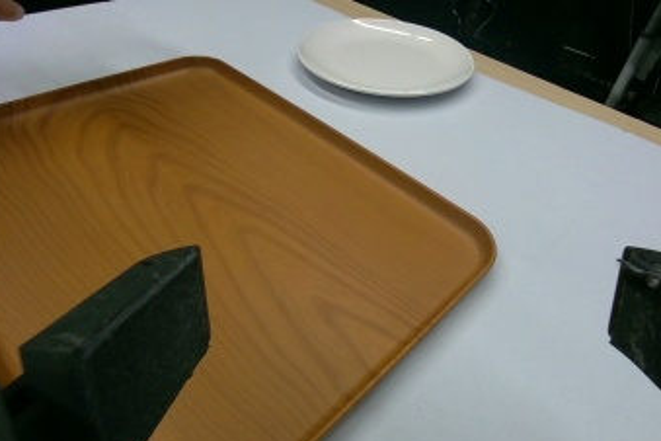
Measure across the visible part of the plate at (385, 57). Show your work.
Actual size ≈ 19.7 cm
Opposite edges: (301, 58), (472, 58)
Apparent size = 472 − 301 = 171 px
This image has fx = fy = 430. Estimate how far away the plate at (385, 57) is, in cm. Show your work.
Depth = focal length × actual size / apparent size = 430 × 19.7 / 171 = 49.5 cm
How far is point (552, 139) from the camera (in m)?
0.407
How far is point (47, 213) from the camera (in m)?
0.282
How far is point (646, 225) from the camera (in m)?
0.330
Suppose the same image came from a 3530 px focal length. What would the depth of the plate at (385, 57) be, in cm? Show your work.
Depth = focal length × actual size / apparent size = 3530 × 19.7 / 171 = 406.7 cm
